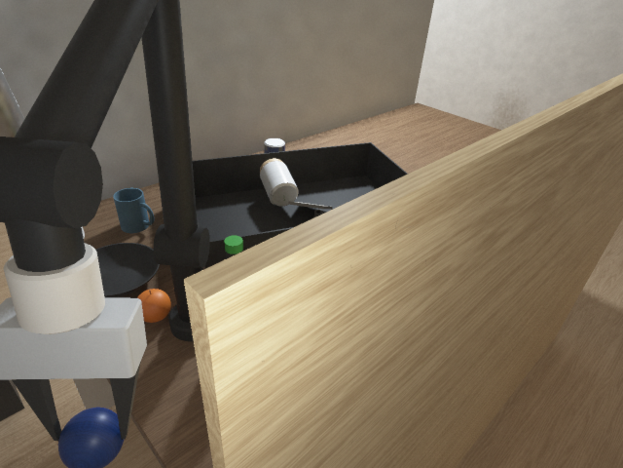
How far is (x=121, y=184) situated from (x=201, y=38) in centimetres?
49.3

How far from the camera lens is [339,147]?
133.3cm

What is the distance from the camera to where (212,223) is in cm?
114.5

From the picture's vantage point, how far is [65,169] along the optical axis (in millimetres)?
325

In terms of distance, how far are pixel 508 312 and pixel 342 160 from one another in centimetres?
72.0

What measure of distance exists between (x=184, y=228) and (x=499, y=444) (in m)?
1.54

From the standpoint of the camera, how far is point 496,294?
0.69 meters

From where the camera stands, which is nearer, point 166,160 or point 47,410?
point 47,410

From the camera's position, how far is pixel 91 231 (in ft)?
3.58

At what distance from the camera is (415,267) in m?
0.39

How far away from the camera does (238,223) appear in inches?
45.35

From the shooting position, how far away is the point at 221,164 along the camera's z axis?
1223 millimetres

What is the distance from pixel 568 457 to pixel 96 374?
1.80 meters

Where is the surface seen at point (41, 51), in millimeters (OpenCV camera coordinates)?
(-628, -424, 980)

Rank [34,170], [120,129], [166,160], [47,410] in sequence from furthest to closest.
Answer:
[120,129] > [166,160] > [47,410] > [34,170]

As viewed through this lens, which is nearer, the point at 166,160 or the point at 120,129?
the point at 166,160

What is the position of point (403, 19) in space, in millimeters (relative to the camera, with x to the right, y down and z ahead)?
(396, -919, 1813)
